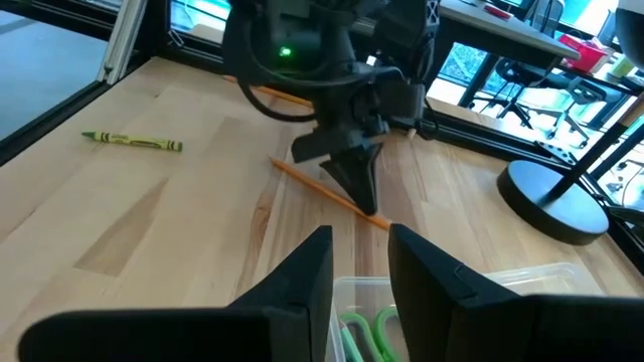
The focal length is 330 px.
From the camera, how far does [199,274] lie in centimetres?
25.1

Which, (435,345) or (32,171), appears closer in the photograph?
(435,345)

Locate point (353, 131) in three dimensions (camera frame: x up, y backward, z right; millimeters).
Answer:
(41, -265, 21)

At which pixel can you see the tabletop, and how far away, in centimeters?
[312,216], 33.3 centimeters

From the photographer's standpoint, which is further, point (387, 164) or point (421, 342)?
point (387, 164)

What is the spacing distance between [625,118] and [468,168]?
0.192 metres

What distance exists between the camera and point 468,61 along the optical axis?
286.0 cm

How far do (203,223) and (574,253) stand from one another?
0.455 metres

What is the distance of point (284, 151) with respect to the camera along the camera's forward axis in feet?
1.313

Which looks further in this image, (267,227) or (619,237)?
(619,237)

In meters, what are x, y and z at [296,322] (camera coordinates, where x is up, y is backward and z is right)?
(-0.021, -0.048, -0.005)

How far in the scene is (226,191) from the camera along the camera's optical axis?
0.323 metres

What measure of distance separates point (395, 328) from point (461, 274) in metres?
0.216

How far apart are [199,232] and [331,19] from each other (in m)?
0.210

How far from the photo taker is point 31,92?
0.348m

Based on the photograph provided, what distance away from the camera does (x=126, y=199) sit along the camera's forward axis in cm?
28.0

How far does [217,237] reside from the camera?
28.0cm

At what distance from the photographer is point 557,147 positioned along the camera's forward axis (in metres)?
0.634
